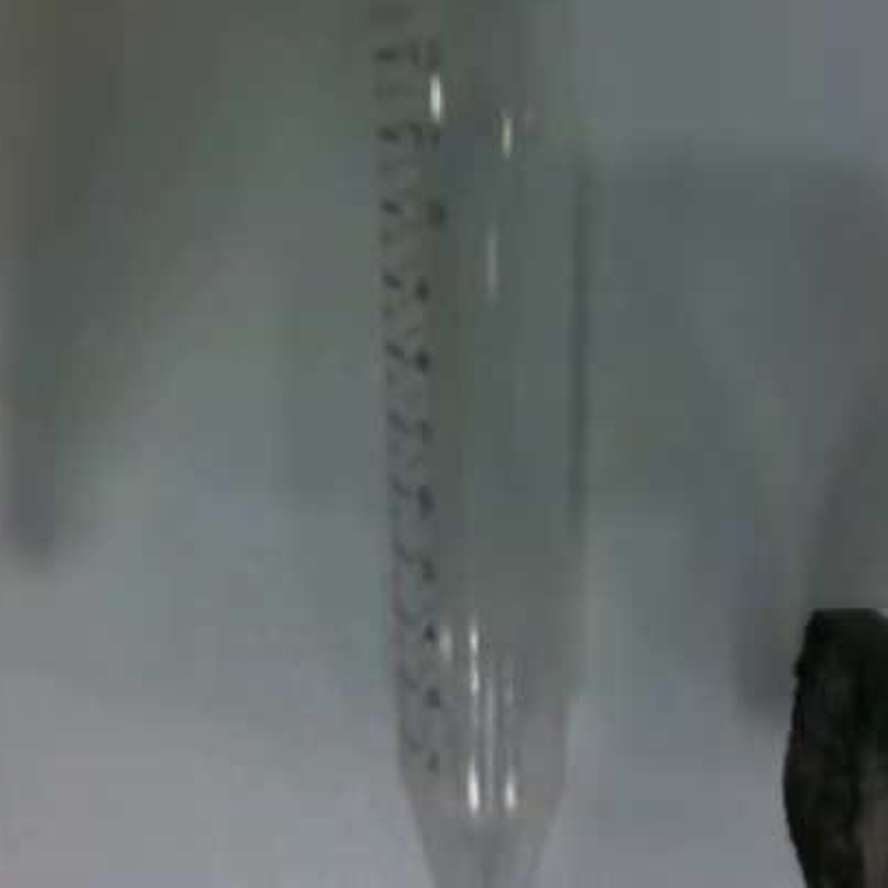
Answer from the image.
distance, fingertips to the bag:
not found
